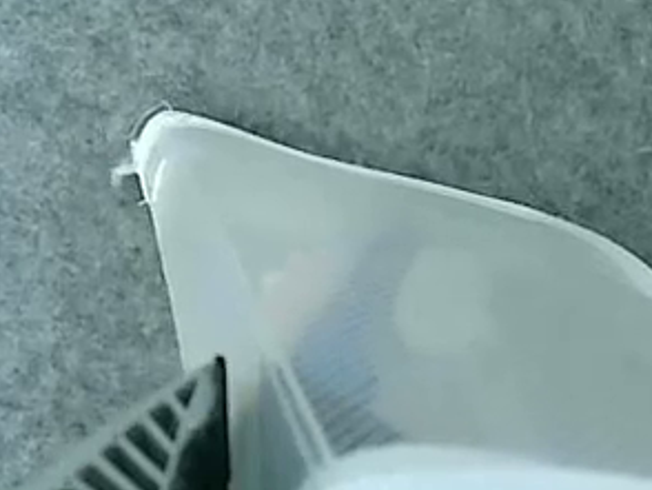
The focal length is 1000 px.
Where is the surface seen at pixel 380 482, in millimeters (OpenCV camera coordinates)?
(5, 23, 95)

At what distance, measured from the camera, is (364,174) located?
28.9 cm

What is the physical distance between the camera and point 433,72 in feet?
0.983

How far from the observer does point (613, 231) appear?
1.008ft

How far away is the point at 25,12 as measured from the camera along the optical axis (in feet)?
0.911

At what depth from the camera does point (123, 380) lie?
0.278 m

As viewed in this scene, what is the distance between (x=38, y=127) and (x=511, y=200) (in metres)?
0.138

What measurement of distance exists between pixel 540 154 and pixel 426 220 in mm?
48

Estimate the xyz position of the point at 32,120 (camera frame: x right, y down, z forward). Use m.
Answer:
(-0.080, -0.034, 0.277)

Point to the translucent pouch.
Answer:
(517, 324)

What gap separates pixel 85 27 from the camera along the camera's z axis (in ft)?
0.921

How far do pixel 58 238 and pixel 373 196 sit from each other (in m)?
0.088

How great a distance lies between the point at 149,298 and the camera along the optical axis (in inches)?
11.03

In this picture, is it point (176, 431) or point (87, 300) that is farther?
point (87, 300)

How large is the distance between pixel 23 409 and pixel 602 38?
203 millimetres

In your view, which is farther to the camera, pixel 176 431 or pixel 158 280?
pixel 158 280

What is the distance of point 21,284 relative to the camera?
10.76 inches
